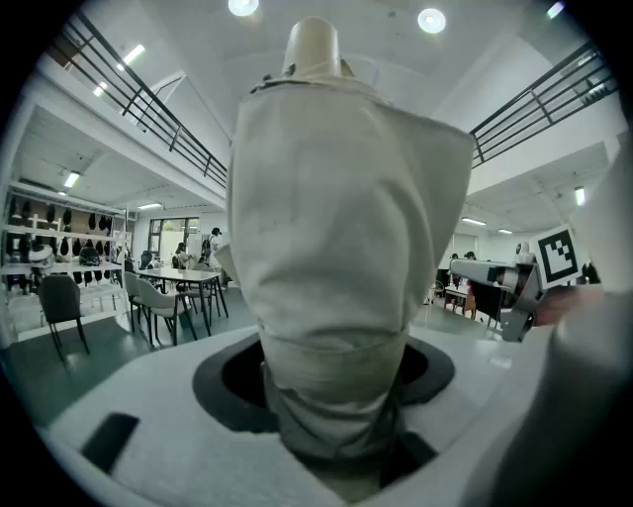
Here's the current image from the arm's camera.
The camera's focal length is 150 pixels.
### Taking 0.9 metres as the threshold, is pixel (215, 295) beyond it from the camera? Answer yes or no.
yes

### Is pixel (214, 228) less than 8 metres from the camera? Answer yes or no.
yes

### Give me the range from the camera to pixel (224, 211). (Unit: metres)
4.27

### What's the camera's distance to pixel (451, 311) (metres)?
2.48

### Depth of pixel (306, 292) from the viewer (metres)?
0.06

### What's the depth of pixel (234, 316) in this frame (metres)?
2.15

